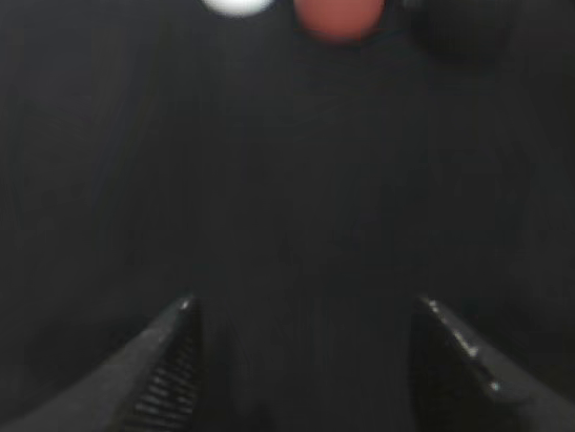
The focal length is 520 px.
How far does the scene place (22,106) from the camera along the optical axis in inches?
16.89

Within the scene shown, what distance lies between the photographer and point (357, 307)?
338mm

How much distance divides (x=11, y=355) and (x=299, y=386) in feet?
0.574

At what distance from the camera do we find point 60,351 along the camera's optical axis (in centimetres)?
32.3

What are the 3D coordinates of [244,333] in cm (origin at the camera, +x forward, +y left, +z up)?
(33.0, 2.7, -7.4)

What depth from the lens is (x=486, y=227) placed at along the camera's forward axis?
0.369 m

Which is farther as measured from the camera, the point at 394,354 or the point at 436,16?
the point at 436,16

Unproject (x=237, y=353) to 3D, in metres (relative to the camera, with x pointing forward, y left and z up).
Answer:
(0.323, 0.031, -0.085)

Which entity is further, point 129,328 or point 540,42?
point 540,42

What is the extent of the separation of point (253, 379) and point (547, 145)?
0.288 meters

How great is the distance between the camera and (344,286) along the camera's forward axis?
0.345 meters

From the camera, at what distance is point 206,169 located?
397mm

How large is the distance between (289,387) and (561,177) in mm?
256

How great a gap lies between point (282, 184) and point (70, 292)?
0.533ft

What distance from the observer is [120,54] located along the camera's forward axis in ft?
1.515

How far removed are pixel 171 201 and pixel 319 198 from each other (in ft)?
0.356

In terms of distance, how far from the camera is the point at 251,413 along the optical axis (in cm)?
30.4

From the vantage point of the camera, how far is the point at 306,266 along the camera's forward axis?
0.353 m

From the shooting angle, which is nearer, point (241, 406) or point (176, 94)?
point (241, 406)

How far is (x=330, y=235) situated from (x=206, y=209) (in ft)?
0.303

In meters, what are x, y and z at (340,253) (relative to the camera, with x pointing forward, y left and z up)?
(0.358, -0.036, -0.026)
